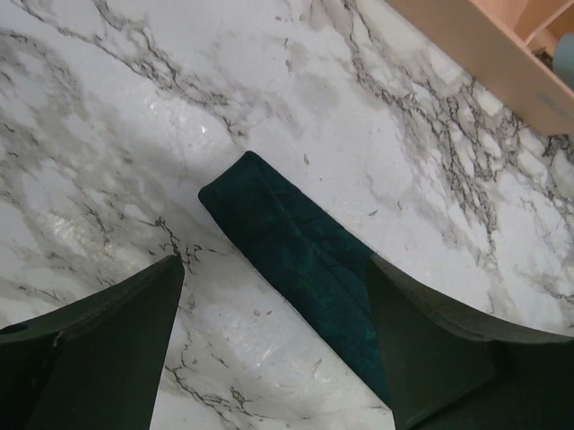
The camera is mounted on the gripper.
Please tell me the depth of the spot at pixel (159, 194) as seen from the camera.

18.9 centimetres

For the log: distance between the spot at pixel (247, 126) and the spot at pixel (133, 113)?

6.0 centimetres

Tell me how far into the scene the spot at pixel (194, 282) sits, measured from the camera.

20.0 centimetres

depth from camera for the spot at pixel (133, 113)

18.2 centimetres

